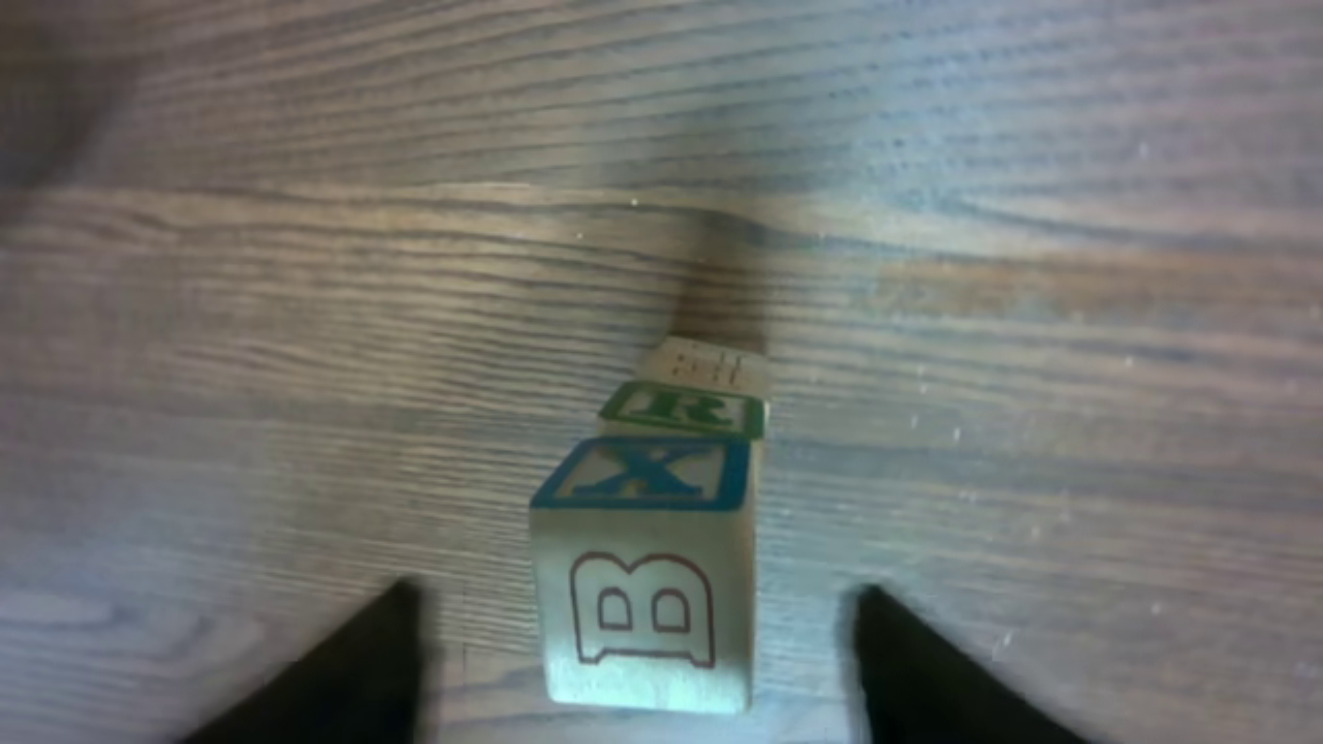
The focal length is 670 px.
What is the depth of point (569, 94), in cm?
19.4
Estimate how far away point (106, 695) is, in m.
0.28
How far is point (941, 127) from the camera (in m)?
0.18
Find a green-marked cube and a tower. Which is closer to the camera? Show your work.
Green-marked cube: at (689, 406), depth ≈ 13.2 cm
Tower: at (643, 600), depth ≈ 8.9 cm
Compare the depths: 8.9 < 13.2
Closer: tower
